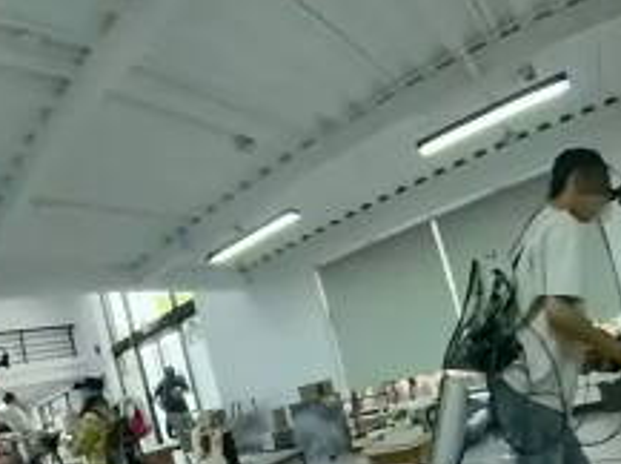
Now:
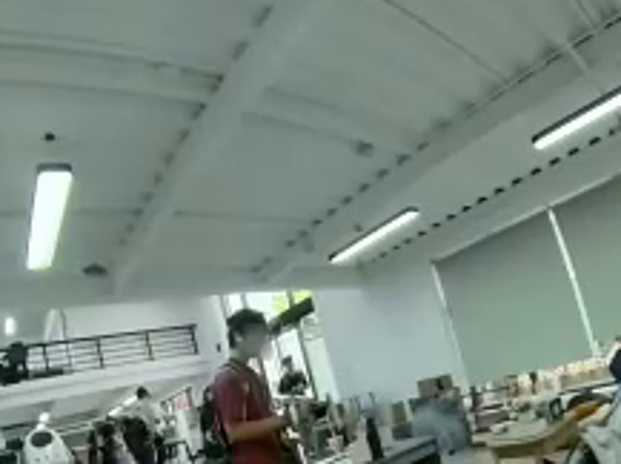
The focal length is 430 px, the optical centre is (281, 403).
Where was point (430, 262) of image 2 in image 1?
[313, 266]
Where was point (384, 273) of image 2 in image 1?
[267, 276]
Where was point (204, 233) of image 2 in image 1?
[73, 225]
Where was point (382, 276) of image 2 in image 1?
[264, 279]
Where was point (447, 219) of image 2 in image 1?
[331, 223]
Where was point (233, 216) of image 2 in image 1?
[103, 208]
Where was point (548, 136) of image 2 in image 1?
[433, 142]
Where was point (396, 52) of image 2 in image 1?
[281, 41]
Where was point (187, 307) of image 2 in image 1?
[64, 306]
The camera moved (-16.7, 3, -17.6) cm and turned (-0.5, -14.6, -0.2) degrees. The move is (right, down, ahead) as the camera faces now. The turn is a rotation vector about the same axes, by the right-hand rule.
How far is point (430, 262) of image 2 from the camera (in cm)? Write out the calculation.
Match in image 1: (313, 266)
Lens distortion: too large to triangulate
Estimated depth ≈ 460.6 cm
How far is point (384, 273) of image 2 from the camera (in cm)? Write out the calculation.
Match in image 1: (267, 276)
Lens distortion: small
With the camera's turn undone = (267, 276) rotated by (0.5, 14.6, 0.2) degrees = (379, 269)
Disparity in x = 379 - 384 = -5 px, too small to triangulate
Estimated depth ≈ 496.4 cm
